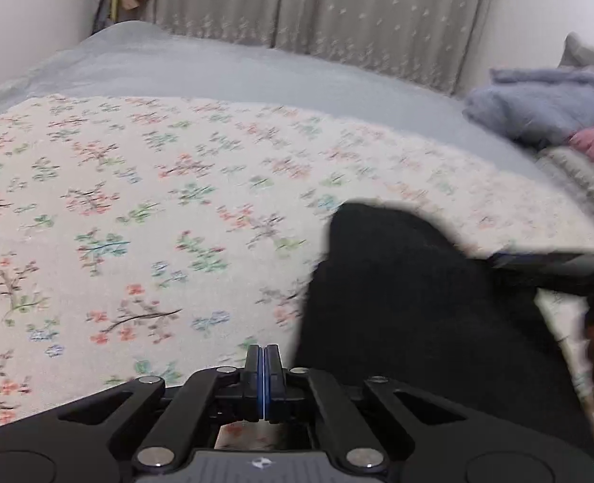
<question>Who is nearer to the camera, the surface at (236, 103) or the grey curtain at (320, 8)?</question>
<answer>the surface at (236, 103)</answer>
<question>How far from the camera would you say the floral bedspread at (106, 242) is in metres?</question>
<answer>0.226 metres</answer>
<question>How far is the surface at (128, 125) from where the picture was taken in metres?</question>
<answer>0.382 metres</answer>
<question>Is the surface at (123, 260) more than 0.3 metres from where the picture was taken? (yes/no)</question>
<answer>no</answer>
<question>Less than 3 metres from the camera: is that where the surface at (454, 30) is? (yes/no)</question>
<answer>yes</answer>
<question>What's the extra depth of the surface at (133, 29) beyond the surface at (281, 120) in metres?</question>
<answer>0.492 metres</answer>
